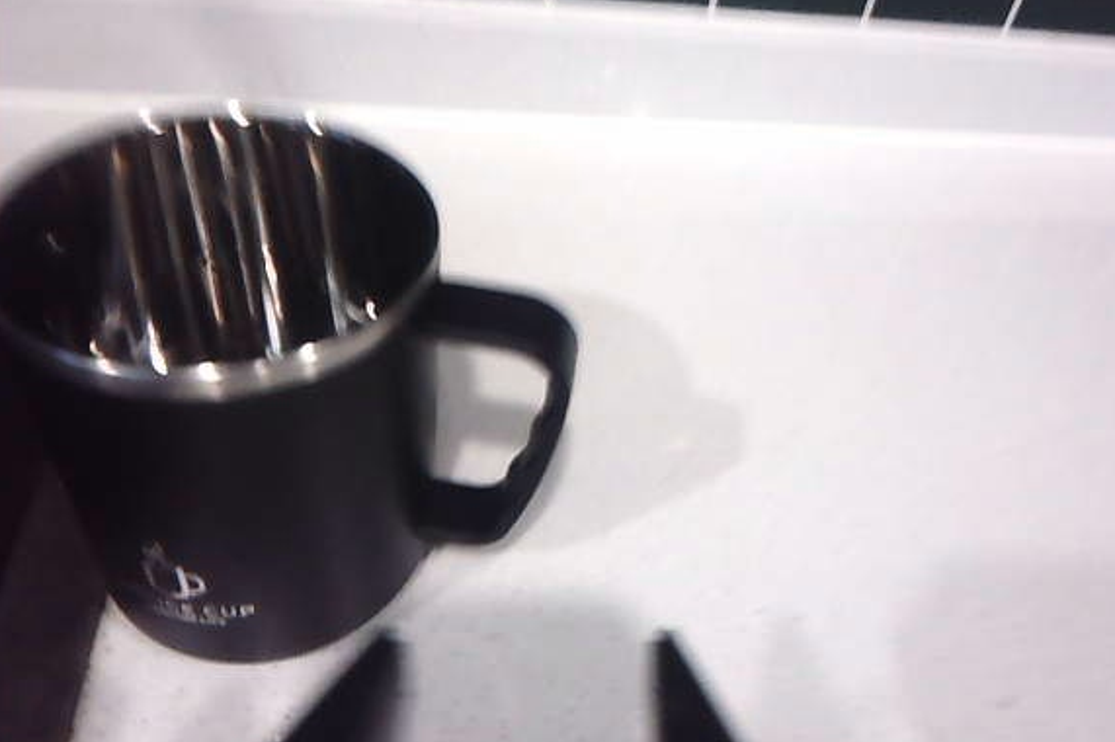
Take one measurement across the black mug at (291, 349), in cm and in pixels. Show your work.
Physical span ~ 12.5 cm
Edges: (189, 117), (397, 588)
Span in the image = sqrt((397 - 189)**2 + (588 - 117)**2) = 515 px
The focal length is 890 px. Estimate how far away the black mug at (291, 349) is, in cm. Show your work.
Depth = focal length * physical span / span in the image = 890 * 12.5 / 515 = 21.6 cm
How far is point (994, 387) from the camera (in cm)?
33.4
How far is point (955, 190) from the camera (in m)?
0.437
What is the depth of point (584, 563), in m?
0.253
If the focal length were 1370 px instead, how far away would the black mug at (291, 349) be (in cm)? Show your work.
Depth = focal length * physical span / span in the image = 1370 * 12.5 / 515 = 33.3 cm
